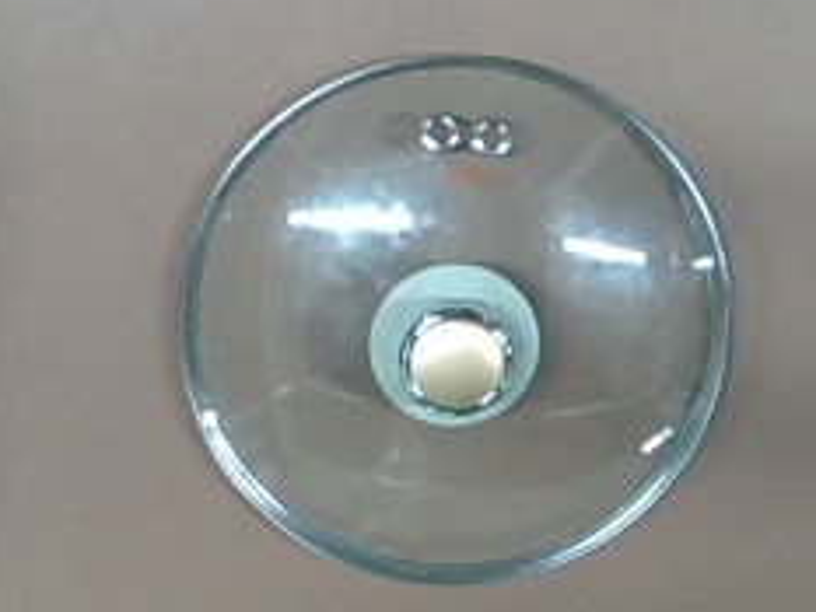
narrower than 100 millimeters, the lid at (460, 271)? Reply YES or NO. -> NO.
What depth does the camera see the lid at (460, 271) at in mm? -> 565 millimeters.
